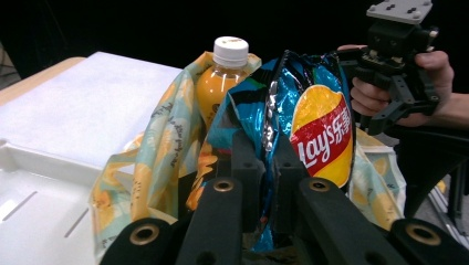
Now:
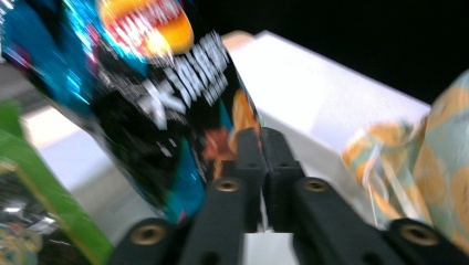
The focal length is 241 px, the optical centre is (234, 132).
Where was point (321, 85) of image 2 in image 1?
[147, 95]
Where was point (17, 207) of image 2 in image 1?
out of view
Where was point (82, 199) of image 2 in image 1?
out of view
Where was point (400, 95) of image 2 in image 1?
hidden
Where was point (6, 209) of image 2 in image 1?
out of view
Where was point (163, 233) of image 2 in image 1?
on the gripper
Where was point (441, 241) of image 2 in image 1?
on the gripper
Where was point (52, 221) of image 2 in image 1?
out of view
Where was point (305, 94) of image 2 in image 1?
[125, 109]
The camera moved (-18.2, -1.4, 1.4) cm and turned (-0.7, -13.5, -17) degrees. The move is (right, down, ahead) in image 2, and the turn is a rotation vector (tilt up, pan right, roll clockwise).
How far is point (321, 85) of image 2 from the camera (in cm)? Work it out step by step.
Match in image 1: (147, 95)
Lens distortion: small
With the camera's turn undone = (147, 95) rotated by (0.7, 13.5, 17) degrees = (220, 79)
Shift in x = 220 - 321 = -101 px
Pixels from centre = 220 - 234 = -14 px
Depth = (focal length * move right - pixels from centre * move ahead) / shift = (241 * (-18.2) - (-14) * 1.4) / (-101) = (-4386.2 - (-19.6)) / (-101) = -4366.6 / (-101) = 43.2 cm
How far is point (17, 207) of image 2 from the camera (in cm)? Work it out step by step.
Match in image 1: out of view, so can't triangulate
Depth by eye: about 13.6 cm
